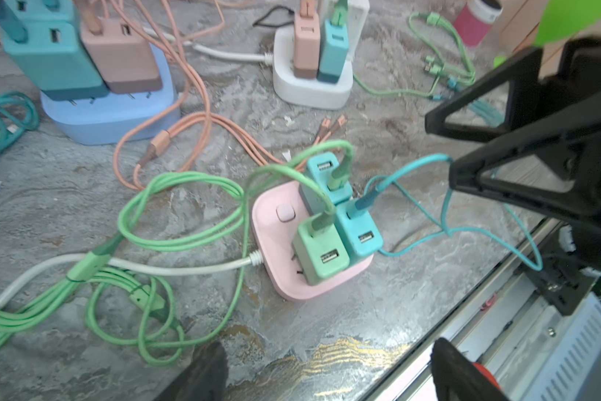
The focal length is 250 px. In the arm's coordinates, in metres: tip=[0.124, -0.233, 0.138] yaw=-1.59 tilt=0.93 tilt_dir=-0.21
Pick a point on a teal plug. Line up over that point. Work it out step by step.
Teal plug: at (358, 229)
Where the gripper would land: (287, 344)
Gap right in the picture ~ 0.038 m
Gap up in the picture ~ 0.070 m
Picture right, in the arm's axes = (cos(yaw), sin(yaw)) = (cos(-1.59), sin(-1.59)) = (-0.019, -1.000)
Picture up, in the arm's axes = (-sin(yaw), cos(yaw)) = (1.000, -0.019)
Move = gap right * picture right + gap up * picture up = 0.038 * (-0.019, -1.000) + 0.070 * (1.000, -0.019) = (0.069, -0.039) m
Goal = tip + move = (0.124, -0.233) + (0.069, -0.039) = (0.193, -0.272) m
Distance to move = sqrt(0.069**2 + (-0.039)**2) = 0.079 m
Lined up before moving (within 0.02 m)? 0.079 >= 0.02, so no
